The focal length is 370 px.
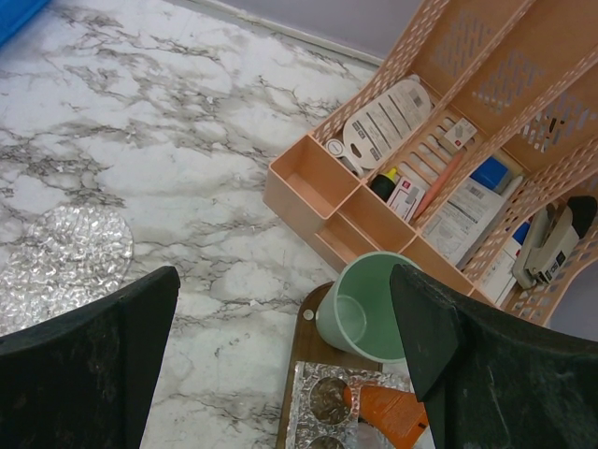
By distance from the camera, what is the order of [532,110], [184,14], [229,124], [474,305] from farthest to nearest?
[184,14]
[229,124]
[532,110]
[474,305]

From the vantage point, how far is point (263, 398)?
389 mm

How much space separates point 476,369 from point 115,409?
0.297 feet

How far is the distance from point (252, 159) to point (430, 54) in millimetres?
294

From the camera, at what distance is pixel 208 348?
0.396 meters

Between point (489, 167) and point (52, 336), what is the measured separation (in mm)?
551

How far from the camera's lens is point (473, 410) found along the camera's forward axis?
8.2cm

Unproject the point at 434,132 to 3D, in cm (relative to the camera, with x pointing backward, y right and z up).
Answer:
(-54.3, 19.7, 13.9)

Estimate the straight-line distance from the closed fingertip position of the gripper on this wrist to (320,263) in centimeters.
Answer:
30.4

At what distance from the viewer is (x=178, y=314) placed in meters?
0.402

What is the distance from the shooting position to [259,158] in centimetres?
48.4

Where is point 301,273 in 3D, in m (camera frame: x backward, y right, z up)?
(-0.442, 0.001, -0.057)

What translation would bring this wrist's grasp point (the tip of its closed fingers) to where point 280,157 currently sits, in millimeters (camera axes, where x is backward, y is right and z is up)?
(-243, -14, 91)

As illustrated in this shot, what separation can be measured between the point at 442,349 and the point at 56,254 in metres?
0.429

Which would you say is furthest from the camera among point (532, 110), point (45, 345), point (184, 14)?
point (184, 14)

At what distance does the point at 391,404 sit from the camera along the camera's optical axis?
0.280 metres

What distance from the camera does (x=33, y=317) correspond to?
37.5cm

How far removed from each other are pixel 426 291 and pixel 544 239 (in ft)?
1.481

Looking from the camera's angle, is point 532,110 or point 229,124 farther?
point 229,124

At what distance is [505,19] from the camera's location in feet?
1.397

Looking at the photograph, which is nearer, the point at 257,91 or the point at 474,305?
the point at 474,305

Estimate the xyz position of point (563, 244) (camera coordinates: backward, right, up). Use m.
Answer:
(-0.439, 0.318, -0.022)

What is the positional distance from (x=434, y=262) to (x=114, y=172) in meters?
0.388

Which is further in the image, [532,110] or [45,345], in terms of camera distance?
[532,110]

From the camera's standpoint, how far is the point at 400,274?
136 mm

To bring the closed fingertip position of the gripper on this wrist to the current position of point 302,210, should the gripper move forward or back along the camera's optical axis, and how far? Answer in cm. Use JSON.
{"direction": "forward", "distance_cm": 24.8}

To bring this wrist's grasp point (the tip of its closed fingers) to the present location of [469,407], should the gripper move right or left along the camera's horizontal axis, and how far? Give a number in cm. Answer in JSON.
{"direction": "right", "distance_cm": 4.5}
